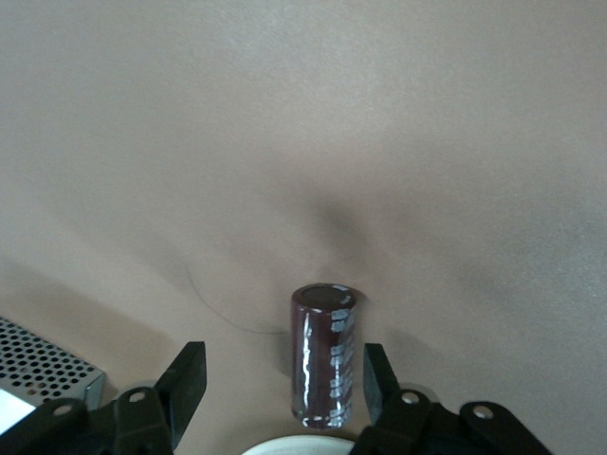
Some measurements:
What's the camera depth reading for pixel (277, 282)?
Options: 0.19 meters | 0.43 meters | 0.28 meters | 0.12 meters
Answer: 0.19 meters
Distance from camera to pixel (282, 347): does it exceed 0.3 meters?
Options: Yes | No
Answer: No
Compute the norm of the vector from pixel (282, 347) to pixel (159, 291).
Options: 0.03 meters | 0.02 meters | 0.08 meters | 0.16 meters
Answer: 0.08 meters
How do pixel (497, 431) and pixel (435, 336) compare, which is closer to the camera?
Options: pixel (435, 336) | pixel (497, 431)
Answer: pixel (497, 431)
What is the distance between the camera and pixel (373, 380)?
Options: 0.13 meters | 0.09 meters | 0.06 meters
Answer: 0.13 meters
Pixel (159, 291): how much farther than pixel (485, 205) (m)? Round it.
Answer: 0.05 meters
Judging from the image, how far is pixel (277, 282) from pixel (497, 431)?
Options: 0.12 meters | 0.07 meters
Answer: 0.12 meters
